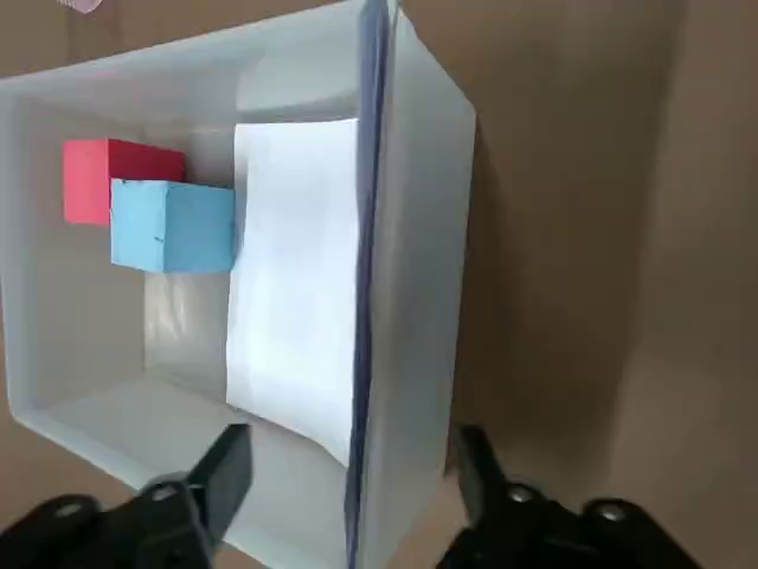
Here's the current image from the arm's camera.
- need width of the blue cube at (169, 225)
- 58 mm
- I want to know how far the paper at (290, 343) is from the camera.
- 324 mm
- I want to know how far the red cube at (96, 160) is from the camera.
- 323 mm
